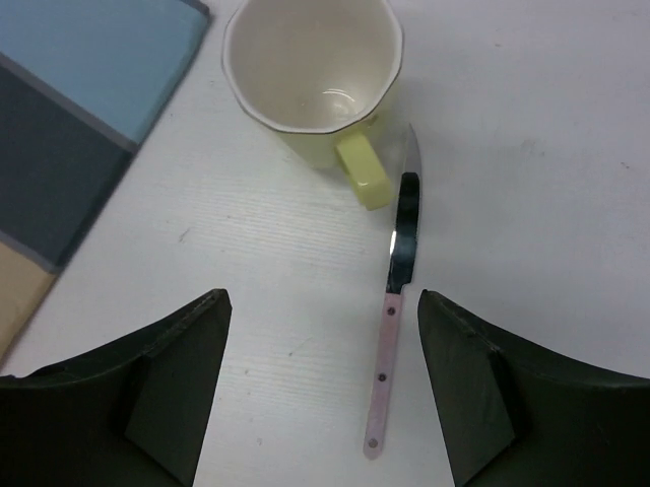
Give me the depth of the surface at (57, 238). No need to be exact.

Looking through the camera, the surface at (57, 238) is about 302 millimetres away.

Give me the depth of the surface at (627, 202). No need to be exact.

Looking through the camera, the surface at (627, 202) is about 267 millimetres away.

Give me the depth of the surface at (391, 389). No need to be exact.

Looking through the camera, the surface at (391, 389) is about 277 millimetres away.

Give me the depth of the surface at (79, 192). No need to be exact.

Looking through the camera, the surface at (79, 192) is about 303 millimetres away.

